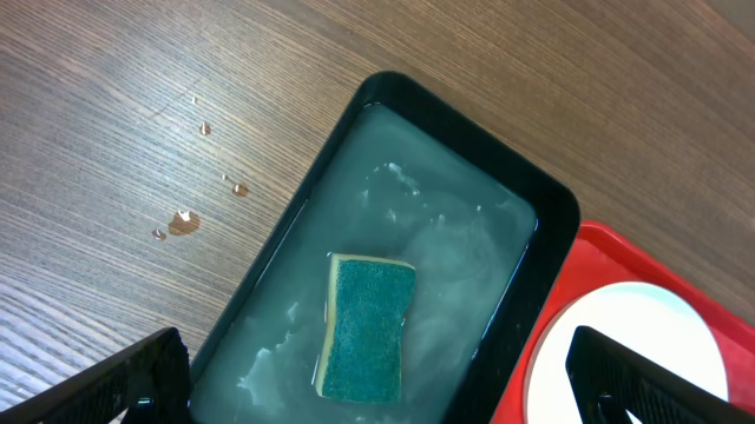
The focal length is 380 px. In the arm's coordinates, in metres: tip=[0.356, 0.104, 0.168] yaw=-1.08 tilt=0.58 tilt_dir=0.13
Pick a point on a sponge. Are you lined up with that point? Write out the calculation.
Sponge: at (371, 287)
Where the gripper would land: (318, 280)
Error right in the picture ~ 0.032 m
Error up in the picture ~ -0.002 m
Picture right, in the arm's axes = (cos(yaw), sin(yaw)) = (cos(-1.08), sin(-1.08)) = (0.471, -0.882)
Picture up, in the arm's axes = (-sin(yaw), cos(yaw)) = (0.882, 0.471)
Move = error right * picture right + error up * picture up = 0.032 * (0.471, -0.882) + (-0.002) * (0.882, 0.471) = (0.013, -0.029) m
Goal = tip + move = (0.356, 0.104) + (0.013, -0.029) = (0.369, 0.075) m
Length of the move = sqrt(0.013**2 + (-0.029)**2) = 0.032 m
Lined up (within 0.02 m)? 0.032 >= 0.02, so no
